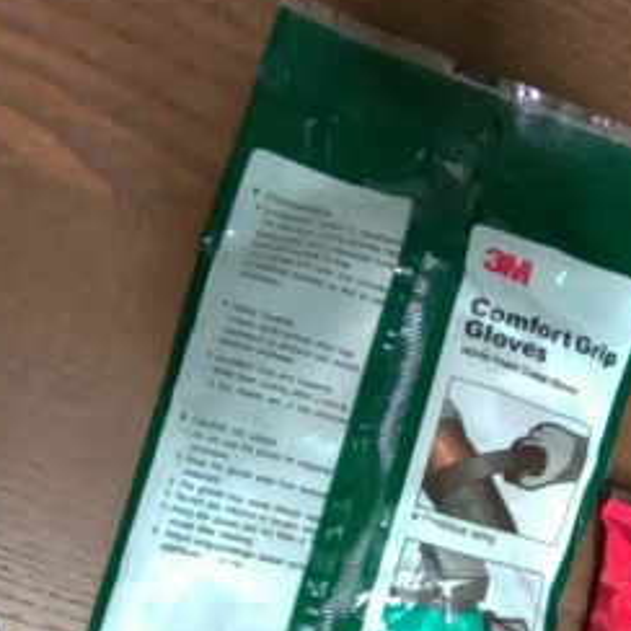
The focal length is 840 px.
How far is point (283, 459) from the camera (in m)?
0.24
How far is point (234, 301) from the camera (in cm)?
23.8
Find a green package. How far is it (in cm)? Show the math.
Pixel: (438, 244)
Opposite edges: (155, 409), (580, 532)
Apparent size = √((580 - 155)² + (532 - 409)²) = 442 px
Actual size ≈ 13.1 cm
Depth = focal length · actual size / apparent size = 840 · 13.1 / 442 = 24.9 cm
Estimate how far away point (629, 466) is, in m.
0.27
